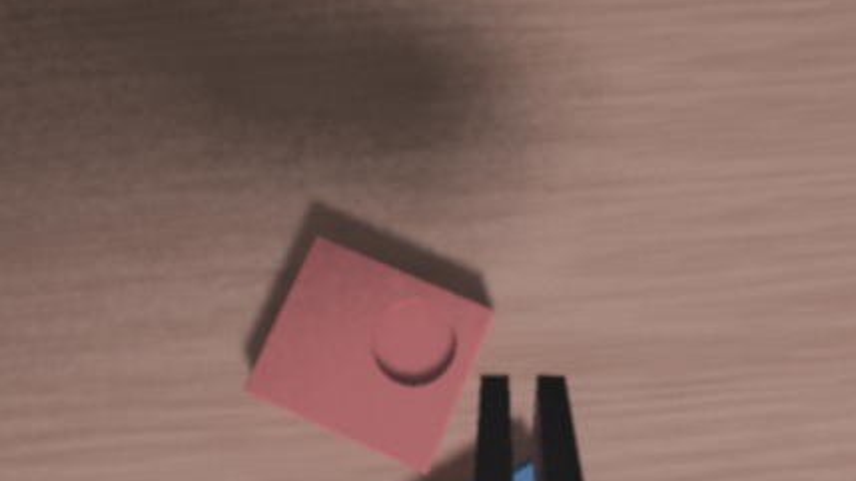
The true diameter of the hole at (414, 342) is 2.6 cm.
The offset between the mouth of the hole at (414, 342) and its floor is 0.4 cm.
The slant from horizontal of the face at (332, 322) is 0°.
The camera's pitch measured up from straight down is 12°.
